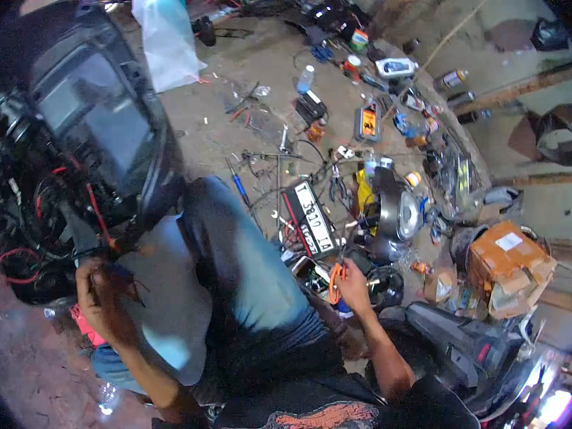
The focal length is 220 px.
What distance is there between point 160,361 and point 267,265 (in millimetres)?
278

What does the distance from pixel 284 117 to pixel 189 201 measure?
681mm

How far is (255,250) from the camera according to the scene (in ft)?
1.287

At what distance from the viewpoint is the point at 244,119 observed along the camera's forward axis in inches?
34.64

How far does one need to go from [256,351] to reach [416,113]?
124.3 cm

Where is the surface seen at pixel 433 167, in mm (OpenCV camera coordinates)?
(780, -249, 952)

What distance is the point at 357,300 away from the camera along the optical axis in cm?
43.4

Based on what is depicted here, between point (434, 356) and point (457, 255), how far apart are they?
69.9 cm

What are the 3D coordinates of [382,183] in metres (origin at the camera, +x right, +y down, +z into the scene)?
(0.355, -0.115, 0.752)

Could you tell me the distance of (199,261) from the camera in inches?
14.93

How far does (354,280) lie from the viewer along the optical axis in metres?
0.477

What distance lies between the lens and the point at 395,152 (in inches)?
38.09

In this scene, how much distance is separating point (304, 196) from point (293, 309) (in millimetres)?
490

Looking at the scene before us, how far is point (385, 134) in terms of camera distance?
950 millimetres

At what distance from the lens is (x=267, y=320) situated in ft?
1.359

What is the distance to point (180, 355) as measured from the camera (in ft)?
1.096

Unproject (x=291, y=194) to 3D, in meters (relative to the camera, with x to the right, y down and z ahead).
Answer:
(0.020, -0.080, 0.864)
